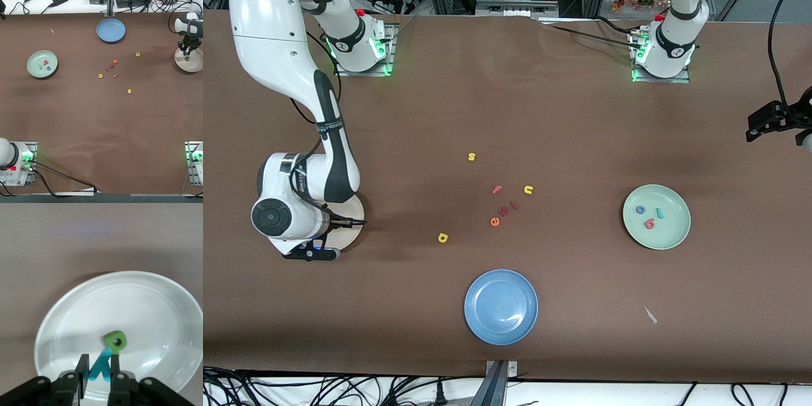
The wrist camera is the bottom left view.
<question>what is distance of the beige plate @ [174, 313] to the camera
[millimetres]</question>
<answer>190 millimetres.</answer>
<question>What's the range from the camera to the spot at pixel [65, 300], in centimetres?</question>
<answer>15.9 centimetres or so.</answer>
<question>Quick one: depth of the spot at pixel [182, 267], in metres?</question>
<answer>I'd estimate 0.181 metres.</answer>
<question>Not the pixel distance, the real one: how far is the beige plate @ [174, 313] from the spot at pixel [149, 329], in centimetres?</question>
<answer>3.6 centimetres</answer>
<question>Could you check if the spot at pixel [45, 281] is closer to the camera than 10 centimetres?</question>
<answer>No</answer>
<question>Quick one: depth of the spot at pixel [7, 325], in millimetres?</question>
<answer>It's roughly 187 millimetres from the lens.</answer>
